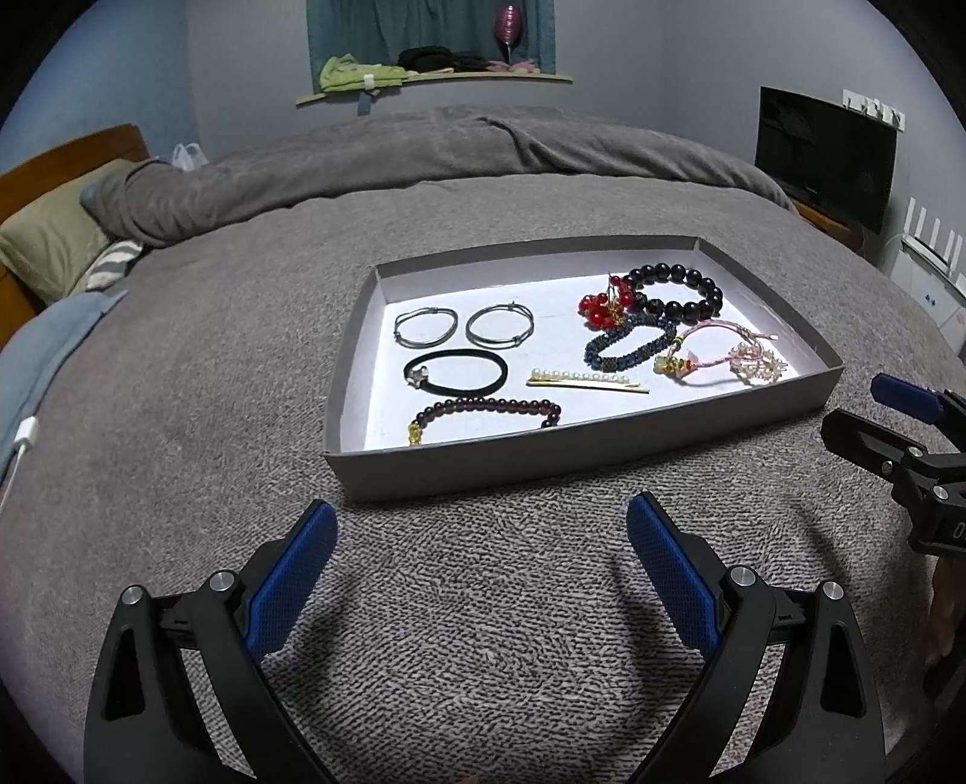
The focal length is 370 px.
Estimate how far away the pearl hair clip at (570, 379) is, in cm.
21.0
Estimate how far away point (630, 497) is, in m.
0.146
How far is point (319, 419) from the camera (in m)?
0.196
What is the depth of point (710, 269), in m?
0.273
